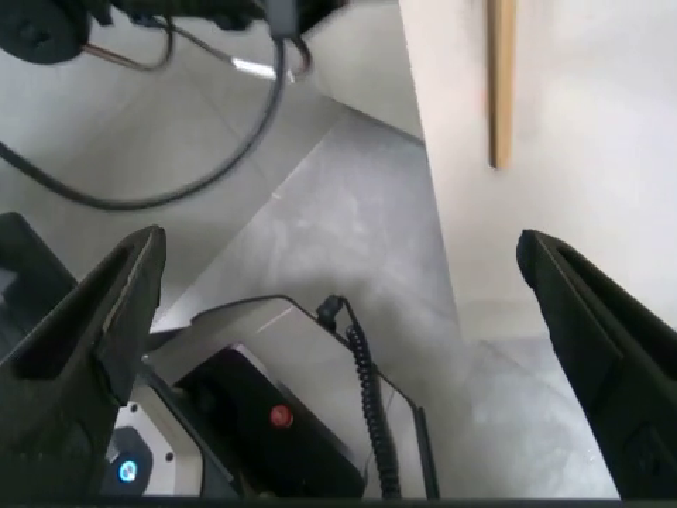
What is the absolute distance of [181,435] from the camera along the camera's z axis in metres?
0.543

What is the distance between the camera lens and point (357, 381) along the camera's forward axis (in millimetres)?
760

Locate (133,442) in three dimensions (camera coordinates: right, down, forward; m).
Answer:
(-0.235, 0.216, 0.513)

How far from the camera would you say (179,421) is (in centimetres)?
55.9

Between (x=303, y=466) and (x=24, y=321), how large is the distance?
1.445ft

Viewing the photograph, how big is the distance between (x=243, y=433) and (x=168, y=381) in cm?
16.5

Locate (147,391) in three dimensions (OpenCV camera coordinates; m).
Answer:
(-0.235, 0.169, 0.553)

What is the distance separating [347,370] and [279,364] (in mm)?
115

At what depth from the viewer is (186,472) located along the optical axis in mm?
519

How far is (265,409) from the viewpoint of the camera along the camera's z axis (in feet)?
2.421

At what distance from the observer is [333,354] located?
2.562 ft

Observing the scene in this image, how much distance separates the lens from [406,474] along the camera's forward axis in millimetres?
707

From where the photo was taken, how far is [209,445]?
1.848 feet

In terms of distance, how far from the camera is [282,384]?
2.489 feet

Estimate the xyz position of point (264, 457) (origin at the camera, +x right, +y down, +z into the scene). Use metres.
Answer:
(-0.114, 0.314, 0.702)
